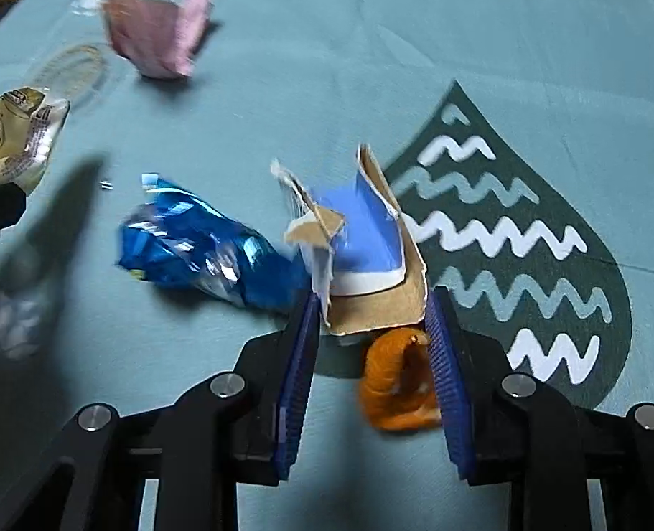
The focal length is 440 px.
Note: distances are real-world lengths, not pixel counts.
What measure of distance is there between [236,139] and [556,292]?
0.166 metres

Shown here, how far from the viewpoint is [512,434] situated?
7.1 centimetres

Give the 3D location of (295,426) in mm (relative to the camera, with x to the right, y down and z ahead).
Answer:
(-6, 31, 82)

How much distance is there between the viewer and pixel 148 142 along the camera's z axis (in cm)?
21.8

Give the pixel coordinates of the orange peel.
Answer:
(401,380)

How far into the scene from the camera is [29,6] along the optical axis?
0.318 metres

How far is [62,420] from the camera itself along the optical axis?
16.0 centimetres

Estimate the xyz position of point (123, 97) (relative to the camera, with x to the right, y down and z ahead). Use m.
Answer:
(-0.127, -0.097, 0.236)

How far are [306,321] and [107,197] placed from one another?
15.4 cm

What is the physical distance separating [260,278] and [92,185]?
12.5 centimetres

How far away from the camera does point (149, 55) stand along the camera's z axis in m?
0.207

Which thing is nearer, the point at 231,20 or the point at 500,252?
the point at 500,252

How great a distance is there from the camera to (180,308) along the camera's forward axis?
0.585ft

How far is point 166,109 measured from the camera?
0.744 ft

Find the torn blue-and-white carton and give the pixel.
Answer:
[365,253]

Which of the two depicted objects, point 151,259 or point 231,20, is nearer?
point 151,259

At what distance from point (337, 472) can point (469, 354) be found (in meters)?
0.084

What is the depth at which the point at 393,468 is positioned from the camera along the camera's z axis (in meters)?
0.146

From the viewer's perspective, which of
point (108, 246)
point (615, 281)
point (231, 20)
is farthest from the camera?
point (231, 20)
